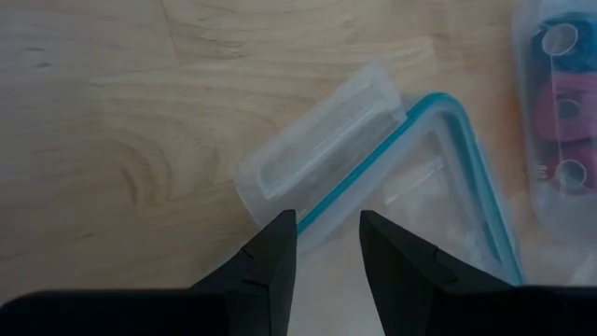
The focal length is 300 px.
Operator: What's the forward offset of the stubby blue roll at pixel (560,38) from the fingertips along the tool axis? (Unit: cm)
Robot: Still 13.5cm.
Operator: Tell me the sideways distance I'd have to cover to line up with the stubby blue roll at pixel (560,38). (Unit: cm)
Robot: Something like 17.3cm to the right.
